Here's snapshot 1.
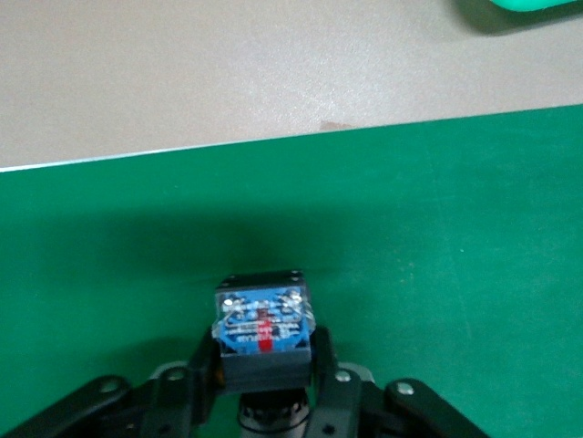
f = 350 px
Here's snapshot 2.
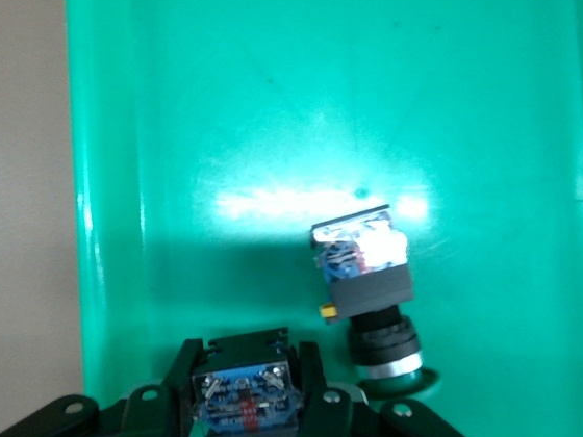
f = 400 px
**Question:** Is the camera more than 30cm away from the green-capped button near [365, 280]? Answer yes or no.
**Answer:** No.

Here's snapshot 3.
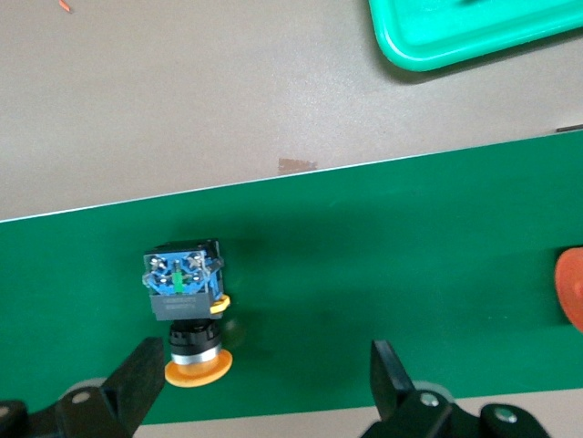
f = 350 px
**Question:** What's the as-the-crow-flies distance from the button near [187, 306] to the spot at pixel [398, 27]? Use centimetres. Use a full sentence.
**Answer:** As the crow flies, the button near [187, 306] to the spot at pixel [398, 27] is 22.4cm.

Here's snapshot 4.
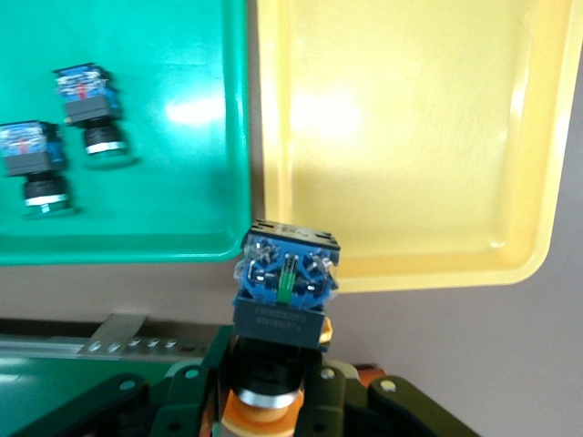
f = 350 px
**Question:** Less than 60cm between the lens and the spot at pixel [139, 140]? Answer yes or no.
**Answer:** Yes.

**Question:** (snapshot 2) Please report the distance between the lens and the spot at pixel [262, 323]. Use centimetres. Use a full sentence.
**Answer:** The spot at pixel [262, 323] has a depth from the camera of 19.0cm.

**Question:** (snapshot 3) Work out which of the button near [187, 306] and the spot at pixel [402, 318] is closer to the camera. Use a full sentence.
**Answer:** Measured from the camera, the closer of the button near [187, 306] and the spot at pixel [402, 318] is the button near [187, 306].

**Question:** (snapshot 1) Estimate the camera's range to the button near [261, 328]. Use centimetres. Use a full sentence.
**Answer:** In camera coordinates, the button near [261, 328] has a depth of 12.9cm.

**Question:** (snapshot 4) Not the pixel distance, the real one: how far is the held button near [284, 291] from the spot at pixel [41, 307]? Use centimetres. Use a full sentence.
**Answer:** The segment joining the held button near [284, 291] and the spot at pixel [41, 307] has a length of 32.3cm.

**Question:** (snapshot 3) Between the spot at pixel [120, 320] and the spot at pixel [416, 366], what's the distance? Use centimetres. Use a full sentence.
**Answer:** The straight-line distance between the spot at pixel [120, 320] and the spot at pixel [416, 366] is 18.5cm.

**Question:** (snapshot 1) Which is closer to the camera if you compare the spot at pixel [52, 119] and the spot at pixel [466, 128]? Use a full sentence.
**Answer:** Comparing the spot at pixel [52, 119] and the spot at pixel [466, 128], the smaller distance from the camera belongs to the spot at pixel [466, 128].

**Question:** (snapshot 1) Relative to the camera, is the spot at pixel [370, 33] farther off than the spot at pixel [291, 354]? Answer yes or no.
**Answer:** Yes.

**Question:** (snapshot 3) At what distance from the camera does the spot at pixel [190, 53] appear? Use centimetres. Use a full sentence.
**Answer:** The range from the camera to the spot at pixel [190, 53] is 26.2cm.

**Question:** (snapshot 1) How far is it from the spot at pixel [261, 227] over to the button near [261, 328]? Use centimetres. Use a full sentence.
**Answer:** Measured point to point, the spot at pixel [261, 227] and the button near [261, 328] are 4.0cm apart.

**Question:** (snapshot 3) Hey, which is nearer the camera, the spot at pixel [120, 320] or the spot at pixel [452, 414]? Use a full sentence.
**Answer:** Of the spot at pixel [120, 320] and the spot at pixel [452, 414], the lower depth value goes to the spot at pixel [452, 414].

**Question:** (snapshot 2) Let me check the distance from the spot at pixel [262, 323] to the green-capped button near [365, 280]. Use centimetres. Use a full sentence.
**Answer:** A straight line from the spot at pixel [262, 323] to the green-capped button near [365, 280] would be 5.8cm long.

